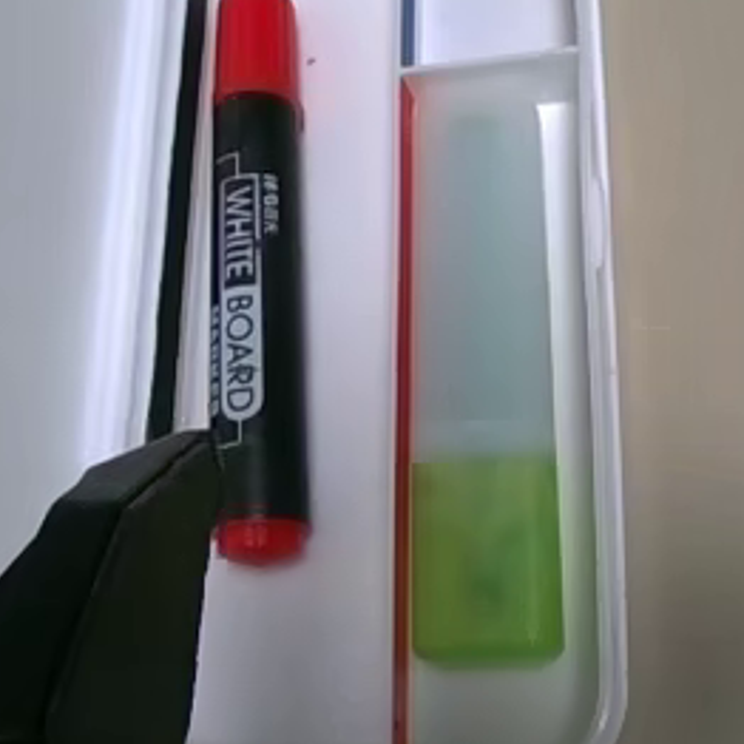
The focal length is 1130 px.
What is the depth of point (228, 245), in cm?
21.4
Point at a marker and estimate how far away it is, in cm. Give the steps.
Pixel: (256, 347)
Edges: (213, 272), (298, 270)
Span in the image = sqrt((298 - 213)^2 + (272 - 270)^2) = 85 px
Real span: about 1.6 cm
Distance = focal length * real span / span in the image = 1130 * 1.6 / 85 = 21.3 cm
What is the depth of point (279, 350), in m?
0.207
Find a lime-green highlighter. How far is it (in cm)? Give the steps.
Pixel: (484, 416)
Edges: (416, 385), (552, 381)
Span in the image = sqrt((552 - 416)^2 + (385 - 381)^2) = 136 px
Real span: about 2.5 cm
Distance = focal length * real span / span in the image = 1130 * 2.5 / 136 = 20.8 cm
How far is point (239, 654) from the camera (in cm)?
20.0
